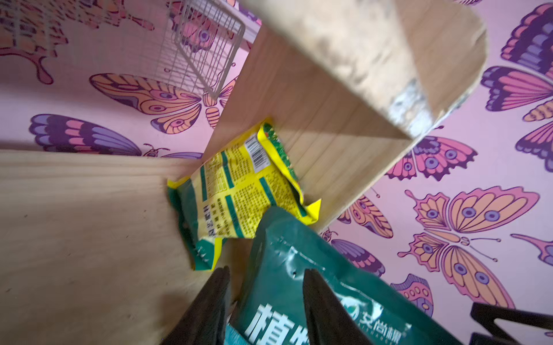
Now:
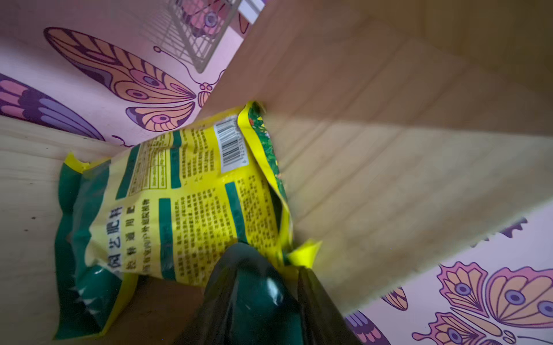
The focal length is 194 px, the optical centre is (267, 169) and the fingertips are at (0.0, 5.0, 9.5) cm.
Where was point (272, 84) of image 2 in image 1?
[266, 105]
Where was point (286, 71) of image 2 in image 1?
[272, 95]
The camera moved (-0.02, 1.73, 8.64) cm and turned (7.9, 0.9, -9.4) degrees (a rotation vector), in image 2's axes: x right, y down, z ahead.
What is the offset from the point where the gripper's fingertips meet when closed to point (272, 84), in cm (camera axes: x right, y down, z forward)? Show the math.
In image 1: (266, 105)
Lens distortion: small
With the camera's turn undone = (266, 105) rotated by (-7.9, -0.9, 9.4) degrees = (271, 134)
Shift in y = 134 − 84 = 50 px
Pixels from centre = 134 − 169 = -35 px
Depth = (focal length × move down − pixels from centre × move ahead) / shift = (194 × 1.73 − (-35) × 8.64) / 50 = (335.62 − (-302.4)) / 50 = 638.02 / 50 = 12.8 cm
Right of the camera ≈ 0.3 cm
Down from the camera ≈ -5.2 cm
Offset = (right, down, depth) − fingertips = (0.3, -5.2, 12.8) − (0.0, 5.0, 9.5) = (0.3, -10.2, 3.3) cm
Would the fingertips close on that exact spot? no
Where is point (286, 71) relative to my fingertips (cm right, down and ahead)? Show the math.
In image 1: (272, 95)
Lens distortion: small
With the camera's turn undone = (272, 95) rotated by (-7.9, -0.9, 9.4) degrees = (278, 126)
Shift in y = 126 − 71 = 55 px
Pixels from centre = 126 − 169 = -43 px
Depth = (focal length × move down − pixels from centre × move ahead) / shift = (194 × 1.73 − (-43) × 8.64) / 55 = (335.62 − (-371.52)) / 55 = 707.14 / 55 = 12.9 cm
Right of the camera ≈ 1.3 cm
Down from the camera ≈ -6.1 cm
Offset = (right, down, depth) − fingertips = (1.3, -6.1, 12.9) − (0.0, 5.0, 9.5) = (1.3, -11.1, 3.4) cm
Would the fingertips close on that exact spot? no
